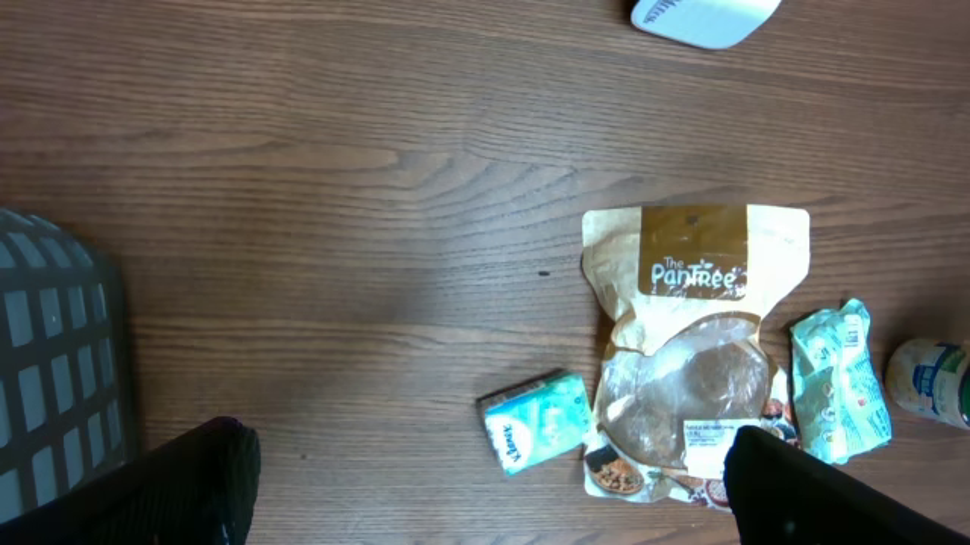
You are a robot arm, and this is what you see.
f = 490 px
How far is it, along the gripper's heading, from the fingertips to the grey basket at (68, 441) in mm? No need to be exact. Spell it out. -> One hundred two millimetres.
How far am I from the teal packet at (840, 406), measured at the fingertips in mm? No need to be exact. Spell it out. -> Four hundred fifteen millimetres.
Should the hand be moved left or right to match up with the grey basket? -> Left.
